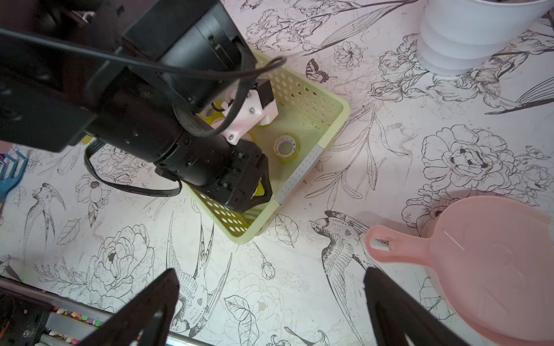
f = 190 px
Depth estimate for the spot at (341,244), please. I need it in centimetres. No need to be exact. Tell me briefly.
Estimated at 27 centimeters.
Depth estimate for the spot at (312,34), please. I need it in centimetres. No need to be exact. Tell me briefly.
Estimated at 40 centimeters.
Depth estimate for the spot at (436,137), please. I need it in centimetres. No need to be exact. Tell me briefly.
Estimated at 28 centimeters.
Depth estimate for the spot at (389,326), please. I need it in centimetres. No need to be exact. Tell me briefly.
Estimated at 8 centimeters.
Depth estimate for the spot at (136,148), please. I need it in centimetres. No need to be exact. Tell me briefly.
Estimated at 14 centimeters.
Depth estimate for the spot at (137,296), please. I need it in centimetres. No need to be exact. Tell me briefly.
Estimated at 8 centimeters.
